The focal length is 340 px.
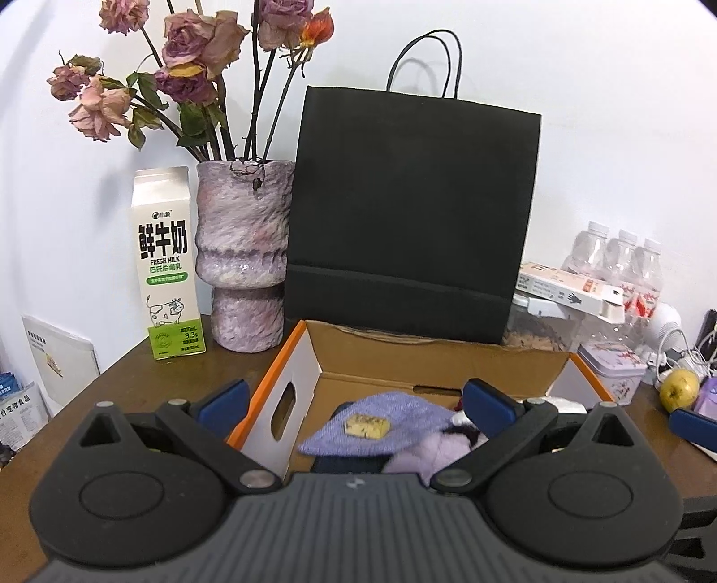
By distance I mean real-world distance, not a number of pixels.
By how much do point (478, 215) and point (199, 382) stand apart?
0.357 m

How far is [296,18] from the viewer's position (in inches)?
8.31

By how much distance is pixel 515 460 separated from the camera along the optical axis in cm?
6.7

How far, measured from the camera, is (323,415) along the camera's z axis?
0.324 meters

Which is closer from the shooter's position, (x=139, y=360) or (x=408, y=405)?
(x=408, y=405)

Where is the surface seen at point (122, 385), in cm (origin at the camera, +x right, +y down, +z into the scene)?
(-27.6, 10.3, 31.5)

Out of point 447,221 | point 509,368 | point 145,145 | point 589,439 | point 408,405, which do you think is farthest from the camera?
point 145,145

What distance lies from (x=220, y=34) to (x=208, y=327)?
392mm

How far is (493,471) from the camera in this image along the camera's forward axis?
6.1cm

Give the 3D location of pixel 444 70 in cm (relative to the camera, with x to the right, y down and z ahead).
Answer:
(11.9, -30.7, 36.3)

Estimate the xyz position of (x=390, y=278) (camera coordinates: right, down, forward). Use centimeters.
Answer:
(3.7, -2.1, 35.7)

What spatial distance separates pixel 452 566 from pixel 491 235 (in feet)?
1.080

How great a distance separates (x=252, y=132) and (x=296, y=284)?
0.174 metres

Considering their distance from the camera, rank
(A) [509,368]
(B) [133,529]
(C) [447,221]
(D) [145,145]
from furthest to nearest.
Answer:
(D) [145,145]
(A) [509,368]
(C) [447,221]
(B) [133,529]

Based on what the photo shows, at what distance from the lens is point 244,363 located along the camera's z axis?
39.6 centimetres

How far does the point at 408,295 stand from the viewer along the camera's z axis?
0.359 metres

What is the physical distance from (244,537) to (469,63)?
50.3cm

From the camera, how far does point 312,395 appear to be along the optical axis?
34.5 cm

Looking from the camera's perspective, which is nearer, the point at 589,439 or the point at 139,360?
the point at 589,439

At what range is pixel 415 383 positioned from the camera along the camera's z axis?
1.245 feet

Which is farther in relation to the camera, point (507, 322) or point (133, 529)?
point (507, 322)

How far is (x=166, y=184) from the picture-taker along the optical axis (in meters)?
0.329

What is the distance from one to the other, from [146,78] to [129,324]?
493 millimetres
